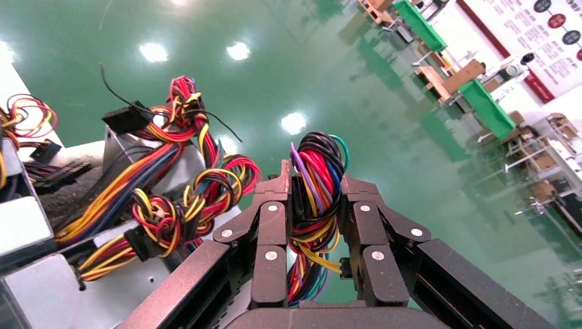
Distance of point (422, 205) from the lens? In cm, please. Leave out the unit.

304.4

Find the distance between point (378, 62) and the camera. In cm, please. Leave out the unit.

459.8

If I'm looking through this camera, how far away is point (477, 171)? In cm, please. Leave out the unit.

459.0

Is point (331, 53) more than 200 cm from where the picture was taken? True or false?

True.

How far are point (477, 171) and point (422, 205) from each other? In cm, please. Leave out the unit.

219.8

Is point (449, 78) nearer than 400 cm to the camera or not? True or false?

False.

